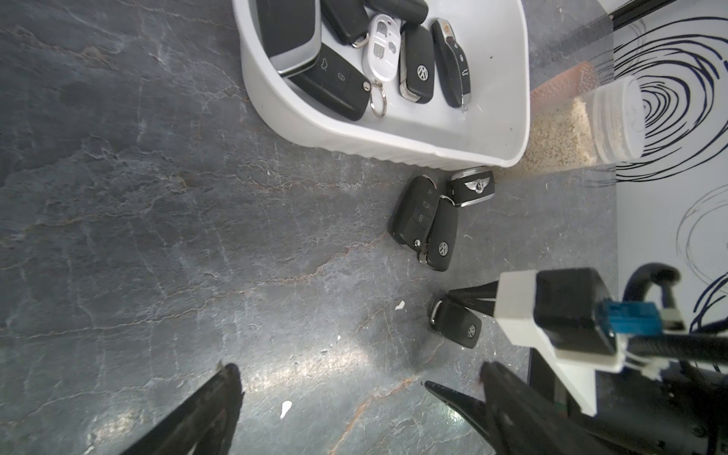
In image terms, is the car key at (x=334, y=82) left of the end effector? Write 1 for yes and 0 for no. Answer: 1
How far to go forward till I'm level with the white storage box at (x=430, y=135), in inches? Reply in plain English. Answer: Along the gripper's pointing direction, the white storage box at (x=430, y=135) lies ahead of the fingertips by 8.1in.
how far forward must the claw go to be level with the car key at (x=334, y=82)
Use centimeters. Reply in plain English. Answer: Counting only the direction the gripper points, the car key at (x=334, y=82) is ahead of the jaw tips by 14.3cm.
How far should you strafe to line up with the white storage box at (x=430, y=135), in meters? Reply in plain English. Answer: Relative to the jaws, the side-to-side position of the white storage box at (x=430, y=135) is 0.070m right.
